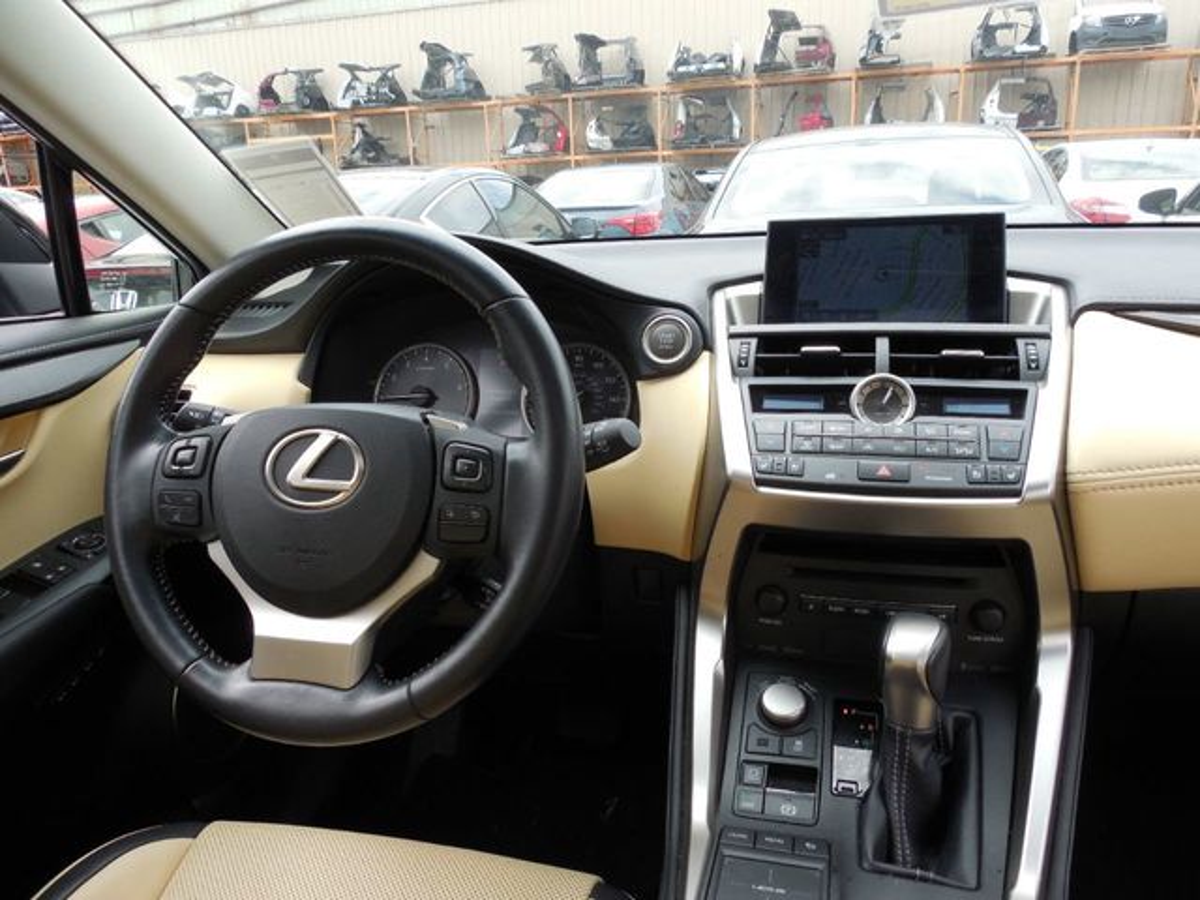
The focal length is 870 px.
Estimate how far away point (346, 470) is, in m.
0.58
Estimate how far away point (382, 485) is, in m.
0.58
